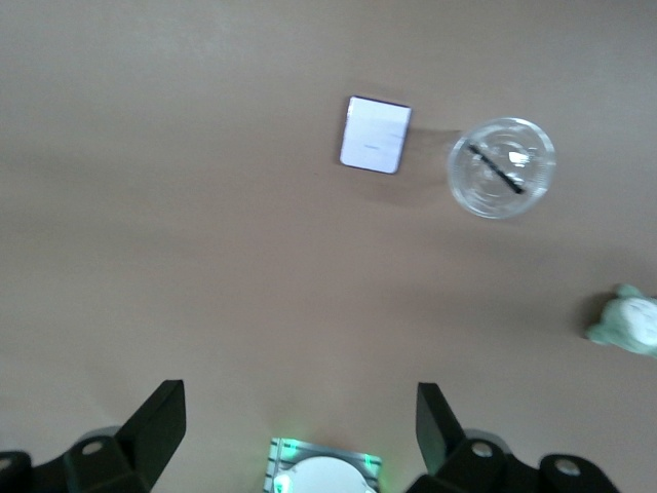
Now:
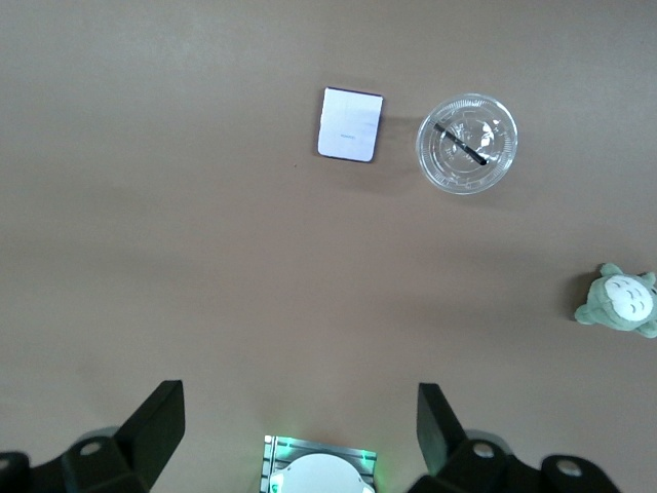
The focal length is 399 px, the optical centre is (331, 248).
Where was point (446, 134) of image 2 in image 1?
[480, 157]
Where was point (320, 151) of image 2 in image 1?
[343, 160]
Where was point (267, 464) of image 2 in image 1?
[272, 465]
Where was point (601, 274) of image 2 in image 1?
[616, 295]
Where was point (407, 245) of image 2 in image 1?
[424, 258]
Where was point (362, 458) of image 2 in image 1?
[367, 462]
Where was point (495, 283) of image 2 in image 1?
[510, 299]
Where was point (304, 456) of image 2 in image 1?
[309, 458]
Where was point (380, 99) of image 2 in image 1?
[407, 110]
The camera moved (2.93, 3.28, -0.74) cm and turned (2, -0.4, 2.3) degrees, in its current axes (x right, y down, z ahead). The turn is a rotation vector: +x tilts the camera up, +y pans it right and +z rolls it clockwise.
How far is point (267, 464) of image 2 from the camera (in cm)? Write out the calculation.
Same point in image 1: (272, 465)
Lens distortion: small
Corrected for the turn = (272, 465) rotated by (-2, 0.4, -2.3) degrees = (283, 485)
Parallax in y = 485 − 464 = 21 px
Pixels from centre = 485 − 248 = 237 px
Depth = (focal length × move down − pixels from centre × move ahead) / parallax = (399 × 3.28 − 237 × (-0.74)) / 21 = (1308.72 − (-175.38)) / 21 = 1484.1 / 21 = 70.7 cm
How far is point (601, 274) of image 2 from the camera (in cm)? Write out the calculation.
Same point in image 1: (616, 295)
Lens distortion: small
Corrected for the turn = (616, 295) rotated by (-2, 0.4, -2.3) degrees = (623, 298)
Parallax in y = 298 − 274 = 24 px
Pixels from centre = 298 − 248 = 50 px
Depth = (focal length × move down − pixels from centre × move ahead) / parallax = (399 × 3.28 − 50 × (-0.74)) / 24 = (1308.72 − (-37)) / 24 = 1345.72 / 24 = 56.1 cm
